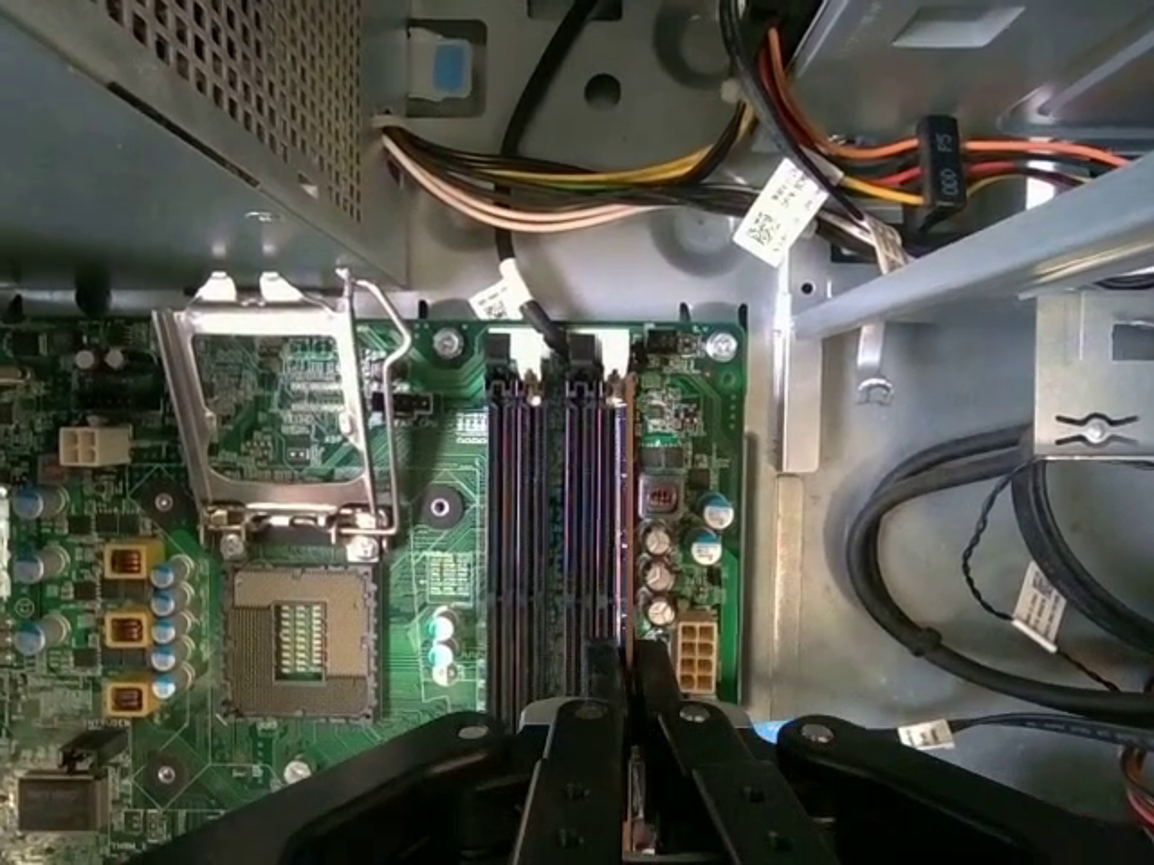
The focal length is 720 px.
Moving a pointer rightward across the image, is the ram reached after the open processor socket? yes
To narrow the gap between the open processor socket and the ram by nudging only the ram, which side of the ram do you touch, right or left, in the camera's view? right
